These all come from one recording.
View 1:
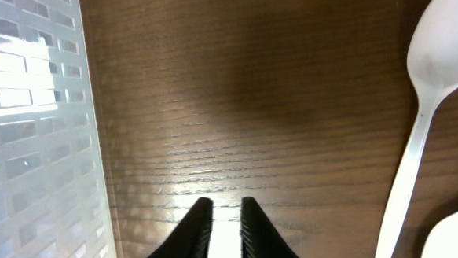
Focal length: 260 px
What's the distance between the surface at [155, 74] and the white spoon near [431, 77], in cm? Approximately 15.5 cm
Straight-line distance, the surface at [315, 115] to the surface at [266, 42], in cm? Approximately 5.1 cm
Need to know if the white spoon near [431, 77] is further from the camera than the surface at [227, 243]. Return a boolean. False
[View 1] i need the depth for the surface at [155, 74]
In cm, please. Approximately 15.4 cm
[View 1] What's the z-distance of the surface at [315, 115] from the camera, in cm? Approximately 15.1 cm
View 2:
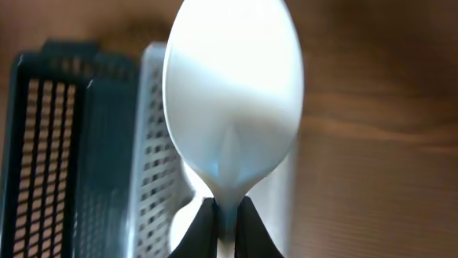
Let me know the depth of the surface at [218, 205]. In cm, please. Approximately 9.0 cm
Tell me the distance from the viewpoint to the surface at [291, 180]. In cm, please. Approximately 27.6 cm
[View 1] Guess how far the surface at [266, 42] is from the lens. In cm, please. Approximately 14.7 cm
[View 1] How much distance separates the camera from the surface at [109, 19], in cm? Approximately 15.1 cm
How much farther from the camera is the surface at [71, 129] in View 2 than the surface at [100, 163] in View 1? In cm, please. 12.4 cm
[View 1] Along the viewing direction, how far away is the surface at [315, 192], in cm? Approximately 15.8 cm
